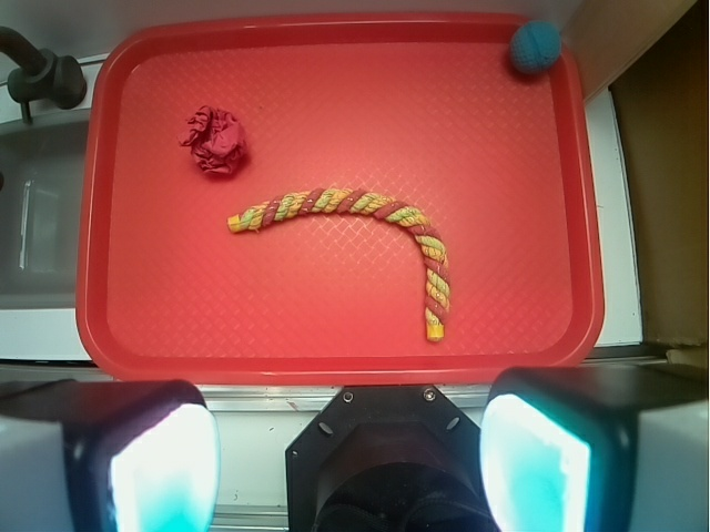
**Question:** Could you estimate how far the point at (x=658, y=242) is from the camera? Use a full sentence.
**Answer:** The point at (x=658, y=242) lies at roughly 27.1 cm from the camera.

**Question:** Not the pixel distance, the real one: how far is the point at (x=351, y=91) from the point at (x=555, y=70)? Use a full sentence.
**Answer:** In the real scene, the point at (x=351, y=91) and the point at (x=555, y=70) are separated by 17.8 cm, point to point.

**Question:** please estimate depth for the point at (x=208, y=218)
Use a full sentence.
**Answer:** The point at (x=208, y=218) has a depth from the camera of 30.4 cm.

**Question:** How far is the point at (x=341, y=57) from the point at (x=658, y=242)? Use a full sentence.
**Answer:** The distance from the point at (x=341, y=57) to the point at (x=658, y=242) is 30.4 cm.

